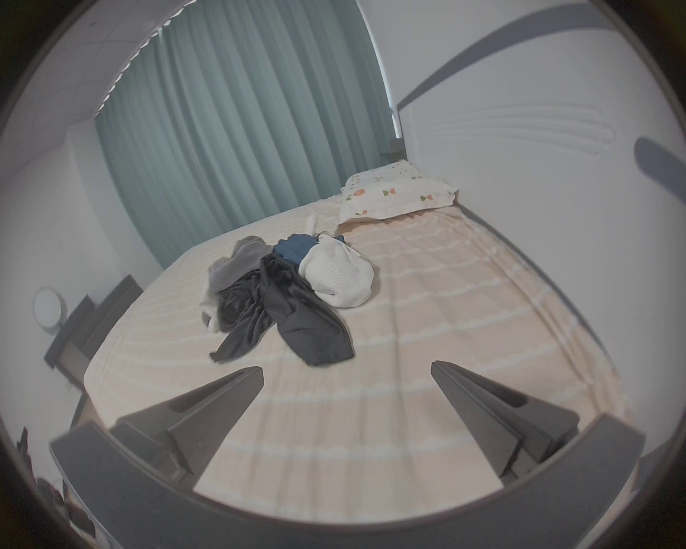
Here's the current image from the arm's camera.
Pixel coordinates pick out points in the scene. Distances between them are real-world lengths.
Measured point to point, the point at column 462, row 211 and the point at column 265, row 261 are 22.6 inches apart.
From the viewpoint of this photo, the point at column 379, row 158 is 52.6 inches away.
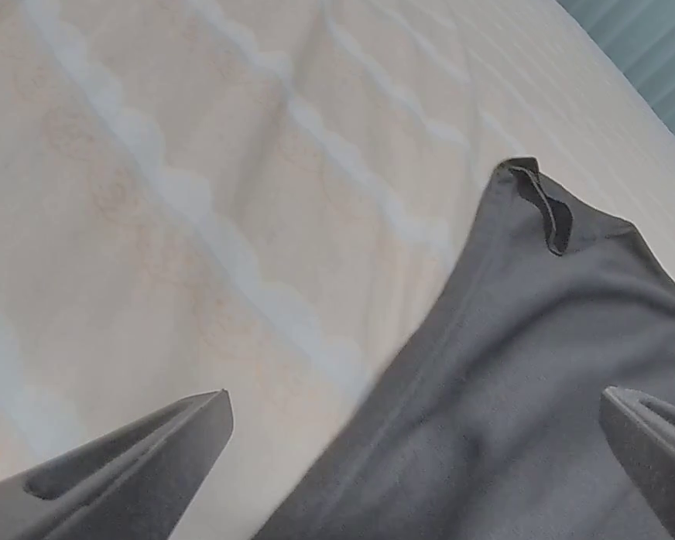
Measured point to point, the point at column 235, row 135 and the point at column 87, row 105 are 2.2 inches apart.
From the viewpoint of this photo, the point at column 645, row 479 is 2.5 inches away.
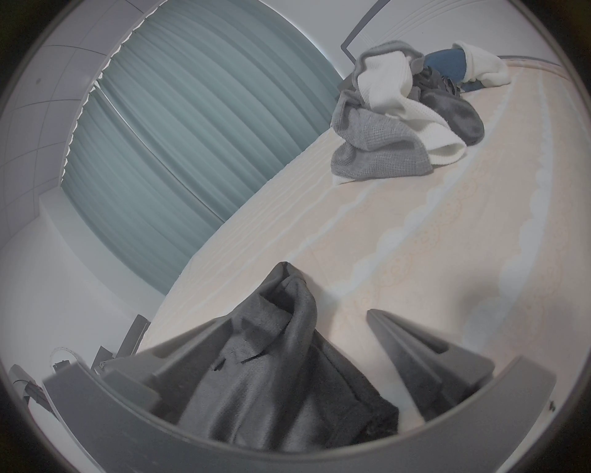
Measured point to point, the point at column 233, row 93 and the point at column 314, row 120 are 28.4 inches apart.
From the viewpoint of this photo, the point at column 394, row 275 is 3.5 inches away.
